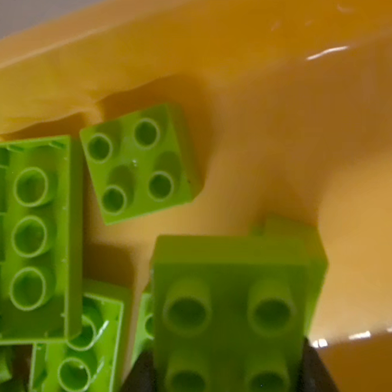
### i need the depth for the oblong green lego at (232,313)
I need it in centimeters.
8.1 centimeters.

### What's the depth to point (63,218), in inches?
5.7 inches.

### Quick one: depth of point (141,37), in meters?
0.089 meters.

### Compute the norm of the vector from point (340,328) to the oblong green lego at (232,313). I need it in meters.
0.086 meters.

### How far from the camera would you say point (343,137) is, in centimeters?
13.4 centimeters.

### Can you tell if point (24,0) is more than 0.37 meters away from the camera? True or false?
False.

